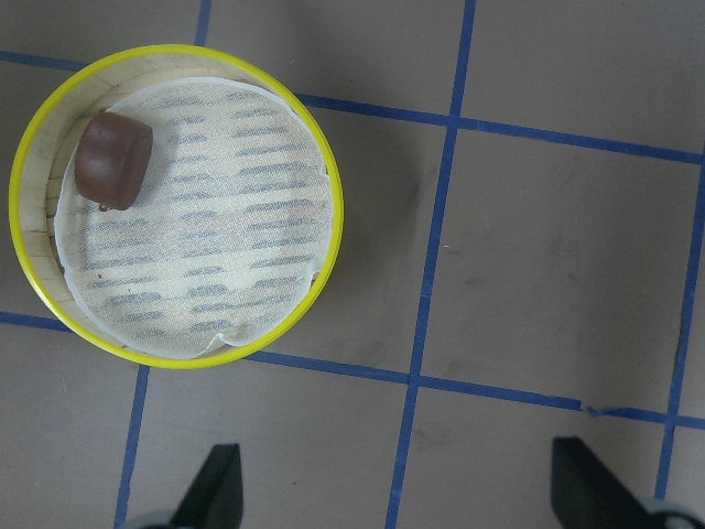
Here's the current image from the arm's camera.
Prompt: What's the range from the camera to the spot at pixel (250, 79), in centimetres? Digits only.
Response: 37.1

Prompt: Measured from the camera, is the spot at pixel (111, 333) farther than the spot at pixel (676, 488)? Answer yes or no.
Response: no

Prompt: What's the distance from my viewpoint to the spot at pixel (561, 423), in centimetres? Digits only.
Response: 46.1

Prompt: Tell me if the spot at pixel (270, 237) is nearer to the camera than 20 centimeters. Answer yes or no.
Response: no

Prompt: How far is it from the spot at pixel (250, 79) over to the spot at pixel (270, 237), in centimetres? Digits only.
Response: 12.3

